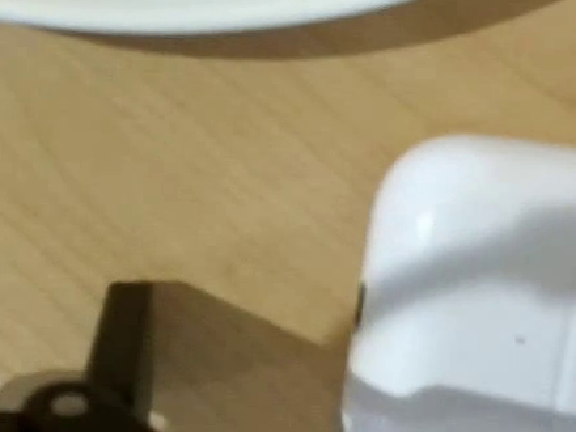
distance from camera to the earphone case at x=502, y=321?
6.0 in
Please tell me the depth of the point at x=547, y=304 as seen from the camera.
6.0 in
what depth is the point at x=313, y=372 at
6.7 in
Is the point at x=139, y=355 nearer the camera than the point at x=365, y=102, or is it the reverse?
The point at x=139, y=355
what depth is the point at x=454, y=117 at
6.6 in
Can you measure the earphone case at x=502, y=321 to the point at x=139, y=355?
2.3 in
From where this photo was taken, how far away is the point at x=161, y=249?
6.4 in
